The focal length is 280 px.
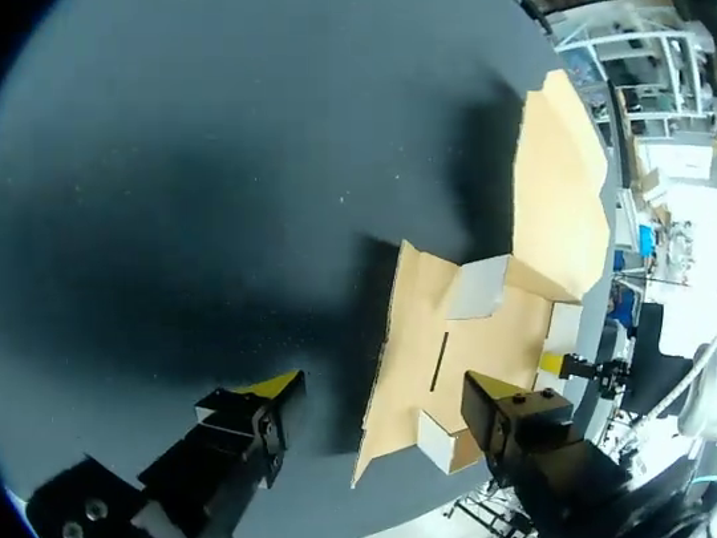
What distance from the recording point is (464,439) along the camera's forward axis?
0.147m

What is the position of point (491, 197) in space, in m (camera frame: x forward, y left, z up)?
(0.196, -0.103, 0.057)

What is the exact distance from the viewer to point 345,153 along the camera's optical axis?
0.449 feet

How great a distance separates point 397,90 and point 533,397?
17.4 cm

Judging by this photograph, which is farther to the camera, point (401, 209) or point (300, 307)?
point (401, 209)

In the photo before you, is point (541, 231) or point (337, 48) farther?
point (541, 231)

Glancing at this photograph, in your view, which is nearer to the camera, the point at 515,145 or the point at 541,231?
the point at 541,231

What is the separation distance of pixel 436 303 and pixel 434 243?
3.8 cm

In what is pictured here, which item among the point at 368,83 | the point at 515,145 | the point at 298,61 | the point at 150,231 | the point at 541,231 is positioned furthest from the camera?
the point at 515,145

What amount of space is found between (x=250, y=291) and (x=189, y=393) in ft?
0.198

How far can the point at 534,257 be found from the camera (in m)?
0.166

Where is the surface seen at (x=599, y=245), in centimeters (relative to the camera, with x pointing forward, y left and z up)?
(23.9, -28.3, 3.2)

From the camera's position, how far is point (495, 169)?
0.648 feet

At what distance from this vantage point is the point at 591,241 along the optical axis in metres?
0.222

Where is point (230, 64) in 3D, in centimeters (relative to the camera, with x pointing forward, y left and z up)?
(10.1, 6.7, 10.2)

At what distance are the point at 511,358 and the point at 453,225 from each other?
0.511ft

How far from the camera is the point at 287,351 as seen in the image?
131 millimetres

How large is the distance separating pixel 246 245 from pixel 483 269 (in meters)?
0.141

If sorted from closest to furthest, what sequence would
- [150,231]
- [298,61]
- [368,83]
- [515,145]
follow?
[150,231]
[298,61]
[368,83]
[515,145]

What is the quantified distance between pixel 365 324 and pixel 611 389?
0.255 meters

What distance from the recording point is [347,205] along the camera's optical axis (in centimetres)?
14.0

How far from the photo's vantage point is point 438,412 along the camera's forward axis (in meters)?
0.188

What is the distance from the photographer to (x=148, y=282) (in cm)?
9.7
